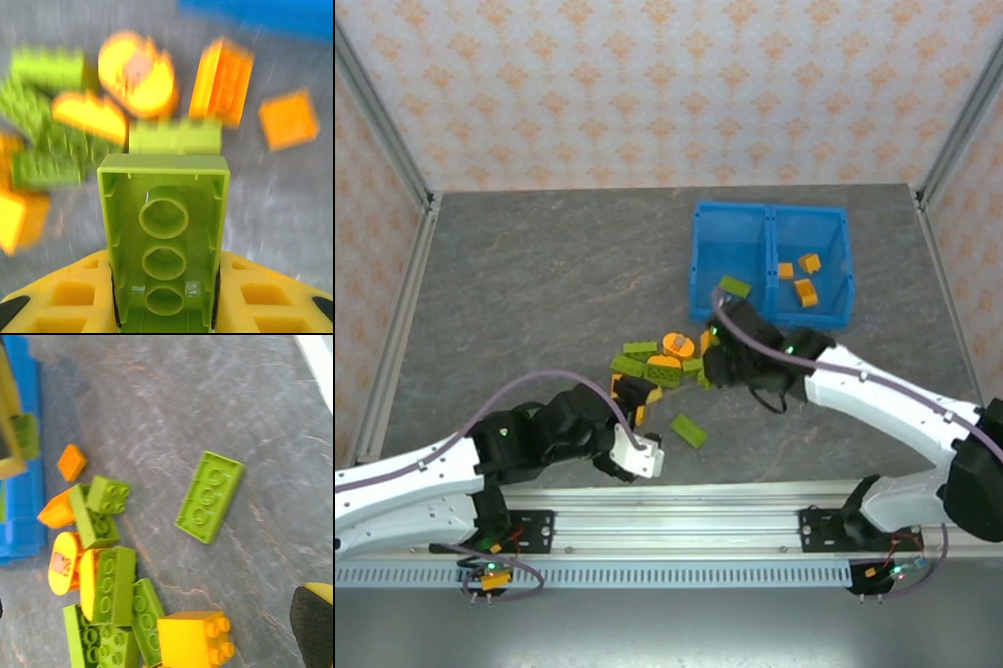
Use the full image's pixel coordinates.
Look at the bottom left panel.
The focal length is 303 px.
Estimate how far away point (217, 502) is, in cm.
22.6
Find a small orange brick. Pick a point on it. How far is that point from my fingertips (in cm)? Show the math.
Where the fingertips would meet: at (146, 596), depth ≈ 9.4 cm
Small orange brick: at (71, 462), depth ≈ 34.6 cm
Ahead = object depth − fingertip depth = 34.6 − 9.4 = 25.2 cm
Right of the fingertips ≈ -8.2 cm
Down from the fingertips ≈ -6.0 cm
Total distance = √(ahead² + right² + down²) = √(25.2² + (-8.2)² + (-6.0)²) = 27.2 cm
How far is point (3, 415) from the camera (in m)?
0.15
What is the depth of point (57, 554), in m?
0.31
